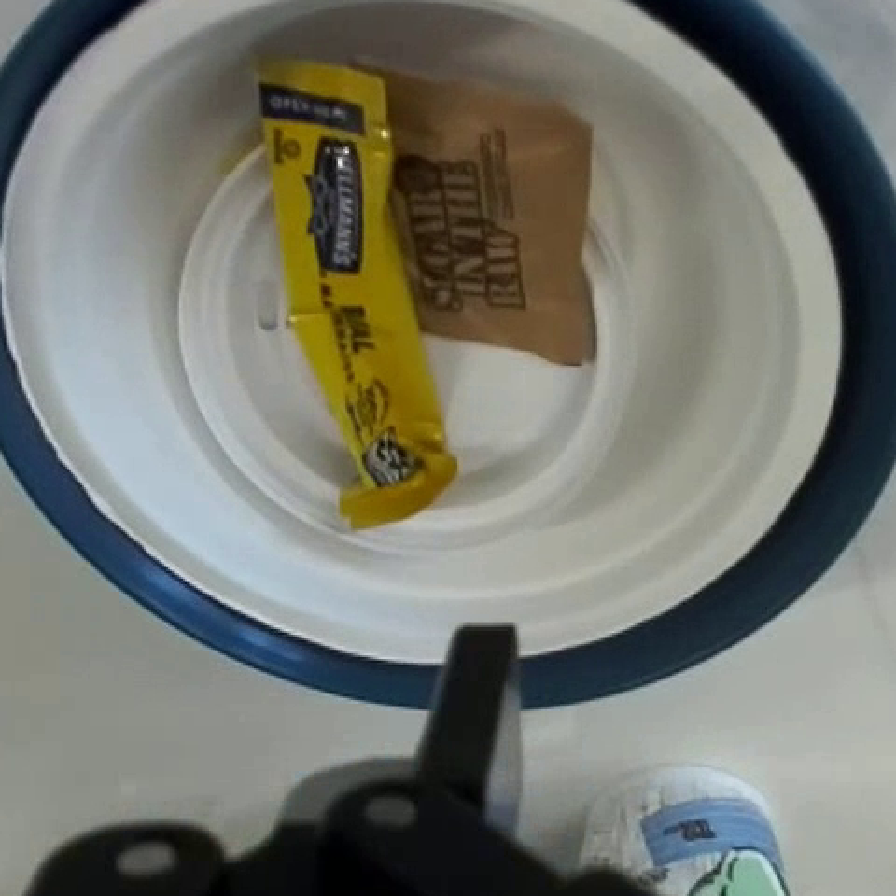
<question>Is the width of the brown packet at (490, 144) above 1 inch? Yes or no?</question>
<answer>yes</answer>
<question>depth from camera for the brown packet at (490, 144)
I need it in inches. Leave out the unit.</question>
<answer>10.1</answer>
